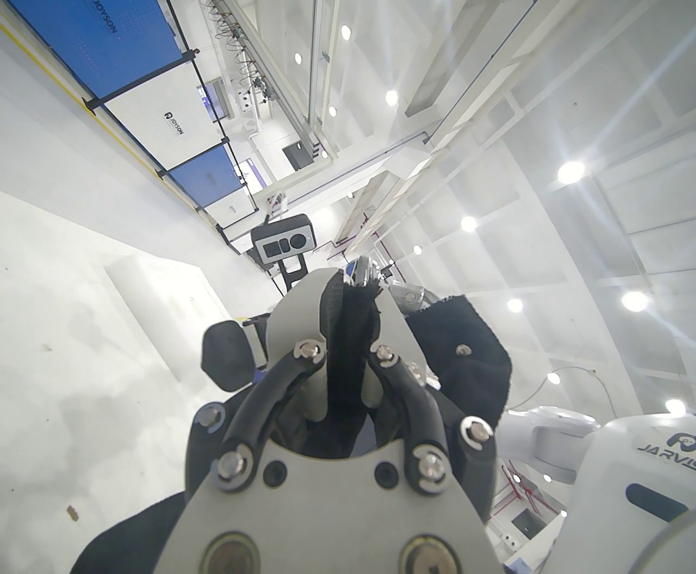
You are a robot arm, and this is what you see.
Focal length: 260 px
Operator: Determine whether pixel x=425, y=92 is positioned farther from the camera than the black fabric seen at x=349, y=348.
Robot: yes
Operator: Pixel x=422, y=430 — depth?
Robot: ~6.7 cm
Operator: From the camera, how far is pixel x=395, y=337?
Robot: ~10.2 cm
Operator: How far is pixel x=259, y=10 from where the picture was taken?
Robot: ~461.7 cm
Operator: Pixel x=584, y=380 and pixel x=119, y=473: which is further from the camera?
Robot: pixel x=584, y=380
